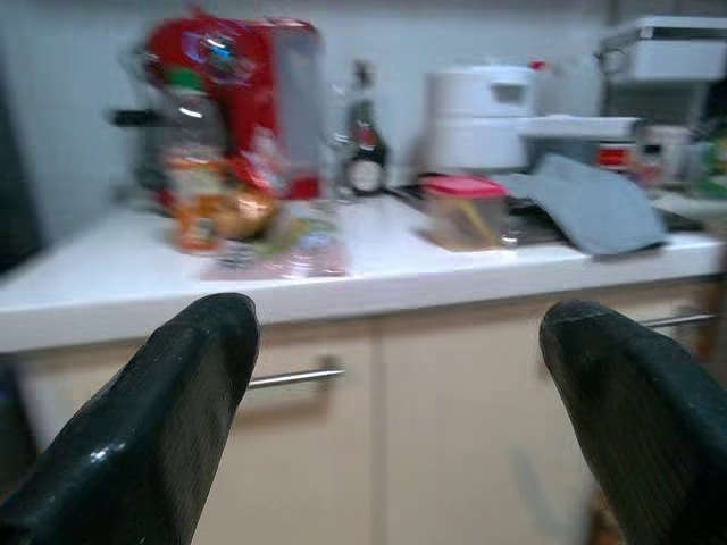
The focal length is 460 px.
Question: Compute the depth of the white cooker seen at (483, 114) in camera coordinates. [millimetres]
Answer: 788 mm.

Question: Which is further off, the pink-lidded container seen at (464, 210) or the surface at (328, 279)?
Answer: My answer is the pink-lidded container seen at (464, 210).

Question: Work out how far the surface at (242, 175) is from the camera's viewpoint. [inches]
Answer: I'd estimate 18.8 in.

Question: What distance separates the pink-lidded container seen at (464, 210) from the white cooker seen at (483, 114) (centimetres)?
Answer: They're about 36.7 cm apart.

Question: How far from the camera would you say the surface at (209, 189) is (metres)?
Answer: Around 0.490 m.

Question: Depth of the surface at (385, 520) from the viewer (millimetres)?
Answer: Depth: 565 mm.

